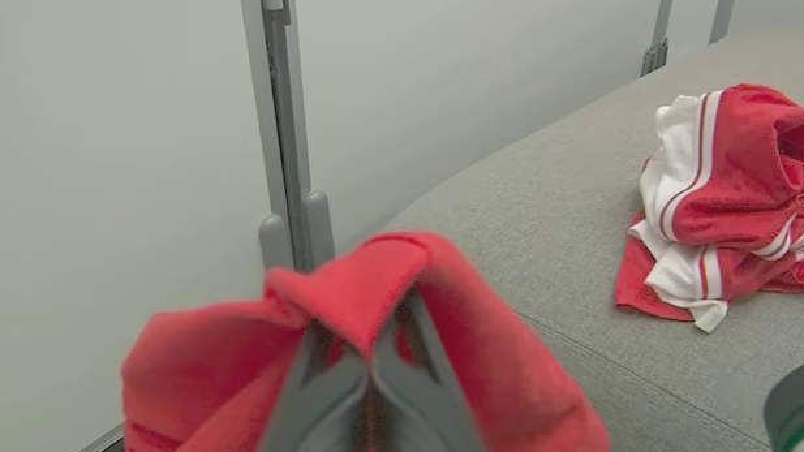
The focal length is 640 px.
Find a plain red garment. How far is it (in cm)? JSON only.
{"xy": [742, 172], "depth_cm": 43.8}
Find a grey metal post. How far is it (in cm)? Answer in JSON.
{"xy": [725, 3], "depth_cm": 136.5}
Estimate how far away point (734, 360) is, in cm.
41.9
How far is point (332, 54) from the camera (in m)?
0.811
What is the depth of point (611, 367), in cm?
44.8
